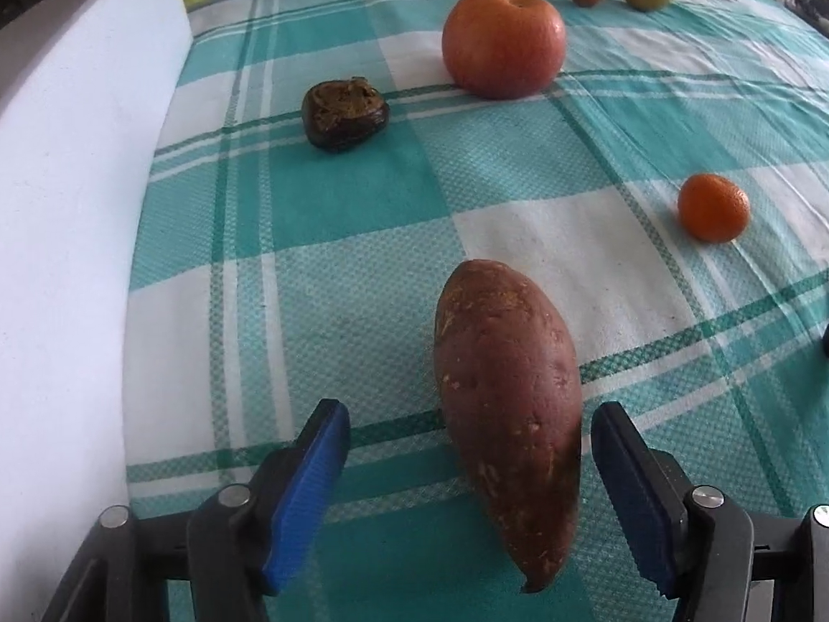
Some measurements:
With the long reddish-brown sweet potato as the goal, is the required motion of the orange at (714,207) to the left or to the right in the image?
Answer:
left
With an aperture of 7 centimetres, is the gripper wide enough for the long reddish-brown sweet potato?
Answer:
yes
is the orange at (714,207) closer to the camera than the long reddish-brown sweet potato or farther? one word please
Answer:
farther
